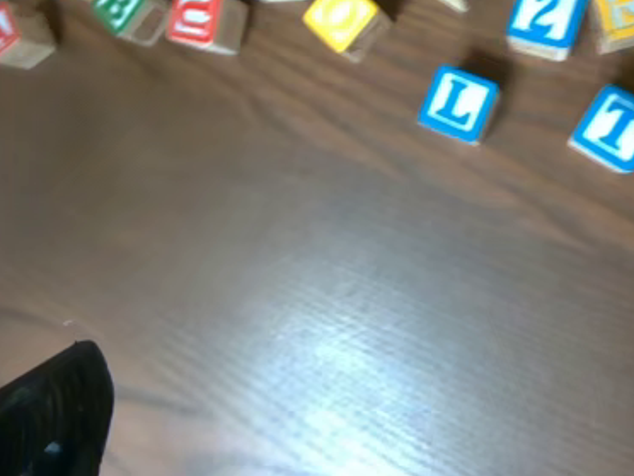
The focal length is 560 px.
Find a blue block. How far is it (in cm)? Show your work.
Location: (457, 106)
Endpoints: (448, 134), (470, 75)
Apparent span = sqrt((470 - 448)^2 + (134 - 75)^2) = 63 px
Actual span ≈ 3.0 cm
Depth = focal length * actual span / apparent span = 560 * 3.0 / 63 = 26.7 cm
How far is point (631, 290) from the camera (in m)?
0.272
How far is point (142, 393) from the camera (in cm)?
35.4
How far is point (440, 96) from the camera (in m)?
0.269
